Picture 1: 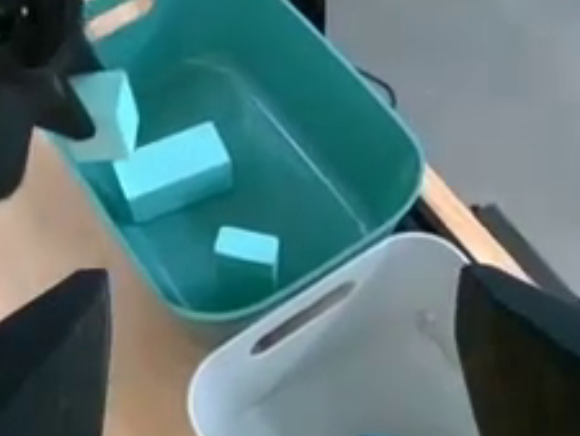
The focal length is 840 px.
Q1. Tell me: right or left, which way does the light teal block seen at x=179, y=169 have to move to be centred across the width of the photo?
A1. right

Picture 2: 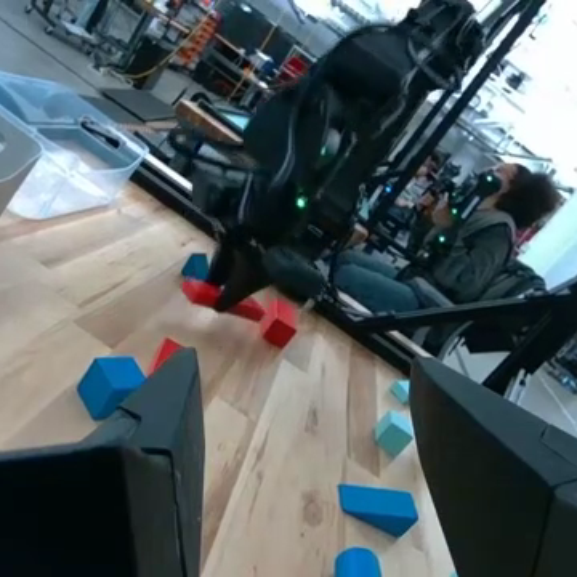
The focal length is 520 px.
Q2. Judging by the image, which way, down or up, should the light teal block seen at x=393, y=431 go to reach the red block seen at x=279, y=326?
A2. up

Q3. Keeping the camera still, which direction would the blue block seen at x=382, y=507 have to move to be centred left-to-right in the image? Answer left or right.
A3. left

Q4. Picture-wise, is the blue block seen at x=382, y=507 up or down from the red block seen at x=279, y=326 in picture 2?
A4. down

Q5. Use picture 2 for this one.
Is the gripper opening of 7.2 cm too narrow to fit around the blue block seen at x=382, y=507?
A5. no

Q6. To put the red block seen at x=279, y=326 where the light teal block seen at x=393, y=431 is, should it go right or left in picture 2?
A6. right

